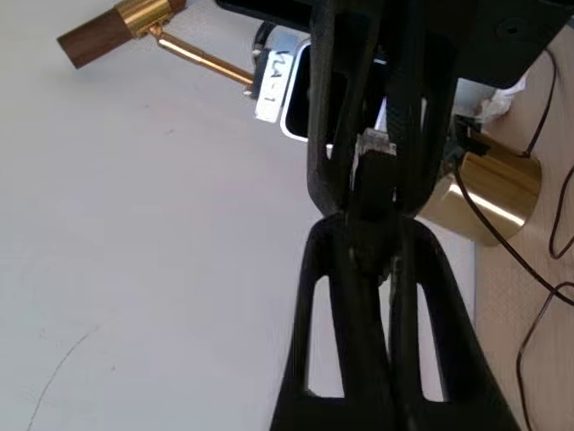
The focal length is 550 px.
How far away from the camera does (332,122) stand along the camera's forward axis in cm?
14.2

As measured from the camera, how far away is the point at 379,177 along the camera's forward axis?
0.395 feet

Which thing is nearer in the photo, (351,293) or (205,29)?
(351,293)

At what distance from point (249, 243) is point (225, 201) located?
54 mm

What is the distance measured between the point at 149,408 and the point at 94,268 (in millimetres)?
132

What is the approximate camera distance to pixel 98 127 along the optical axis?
1.895ft

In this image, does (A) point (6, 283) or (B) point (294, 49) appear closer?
(B) point (294, 49)

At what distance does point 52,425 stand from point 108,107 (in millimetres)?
326

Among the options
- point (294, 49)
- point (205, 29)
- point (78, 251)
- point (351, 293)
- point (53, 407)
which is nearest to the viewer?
point (351, 293)

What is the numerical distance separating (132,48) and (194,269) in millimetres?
291

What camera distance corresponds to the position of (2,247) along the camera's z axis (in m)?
0.471

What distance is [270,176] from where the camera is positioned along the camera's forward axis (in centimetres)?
62.4

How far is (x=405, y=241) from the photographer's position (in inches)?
4.45

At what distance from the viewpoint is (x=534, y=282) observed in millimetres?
541

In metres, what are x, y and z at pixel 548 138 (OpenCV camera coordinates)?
(0.296, -0.088, 0.624)

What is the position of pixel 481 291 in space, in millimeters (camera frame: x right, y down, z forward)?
(220, 86, 620)

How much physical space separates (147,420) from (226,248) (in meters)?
0.180

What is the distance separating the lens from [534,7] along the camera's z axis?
0.167 m

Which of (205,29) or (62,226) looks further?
(205,29)

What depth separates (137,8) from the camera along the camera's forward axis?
1.888 feet

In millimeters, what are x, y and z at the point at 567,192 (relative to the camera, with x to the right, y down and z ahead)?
(284, -24, 552)

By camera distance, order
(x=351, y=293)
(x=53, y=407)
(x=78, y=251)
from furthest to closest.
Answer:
(x=78, y=251) > (x=53, y=407) > (x=351, y=293)
